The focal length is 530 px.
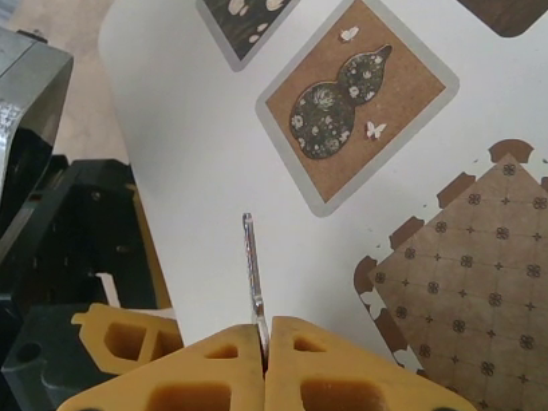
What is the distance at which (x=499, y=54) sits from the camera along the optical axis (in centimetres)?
9.0

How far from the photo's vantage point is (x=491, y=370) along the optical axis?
8.0 cm

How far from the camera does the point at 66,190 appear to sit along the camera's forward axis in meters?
0.180

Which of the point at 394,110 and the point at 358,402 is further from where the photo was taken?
the point at 394,110

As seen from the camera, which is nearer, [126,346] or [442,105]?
[442,105]

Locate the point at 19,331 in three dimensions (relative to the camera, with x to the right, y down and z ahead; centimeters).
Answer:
(-7.0, 3.4, 14.7)

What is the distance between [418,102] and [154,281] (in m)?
0.139

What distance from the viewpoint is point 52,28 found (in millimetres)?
471

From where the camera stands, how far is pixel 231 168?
5.22 inches

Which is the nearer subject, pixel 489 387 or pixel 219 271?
pixel 489 387

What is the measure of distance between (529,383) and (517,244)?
1.9 centimetres

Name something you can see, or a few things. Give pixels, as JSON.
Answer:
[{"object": "thin silver key", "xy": [251, 268]}]

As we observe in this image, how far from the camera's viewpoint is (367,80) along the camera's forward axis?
10.8 centimetres

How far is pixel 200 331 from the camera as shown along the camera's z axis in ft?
0.433

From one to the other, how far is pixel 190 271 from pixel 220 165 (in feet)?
0.094

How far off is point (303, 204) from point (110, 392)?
0.187ft

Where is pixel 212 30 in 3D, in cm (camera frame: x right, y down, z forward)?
(-1.8, -5.1, 14.9)

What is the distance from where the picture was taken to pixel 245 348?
3.26 inches
